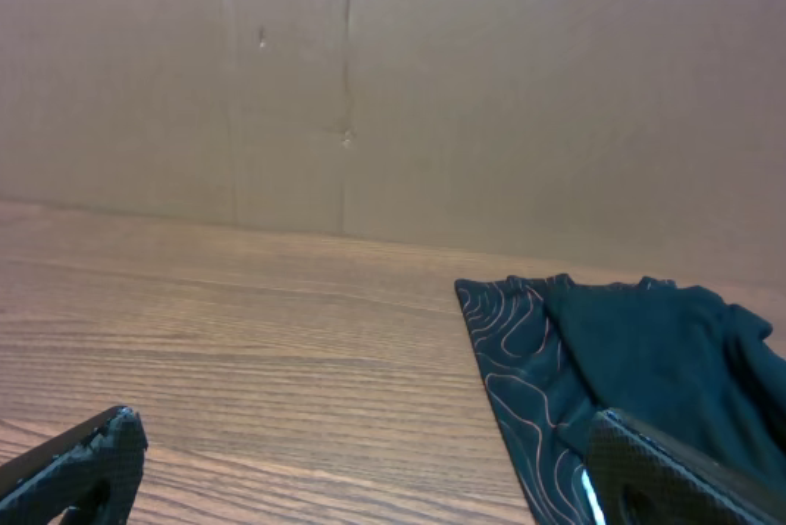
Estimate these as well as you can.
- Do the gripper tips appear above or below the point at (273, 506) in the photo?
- above
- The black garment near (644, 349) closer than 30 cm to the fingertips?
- no
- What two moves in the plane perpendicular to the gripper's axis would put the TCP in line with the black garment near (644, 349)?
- right 21.9 cm, down 14.9 cm
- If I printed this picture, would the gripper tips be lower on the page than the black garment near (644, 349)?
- yes
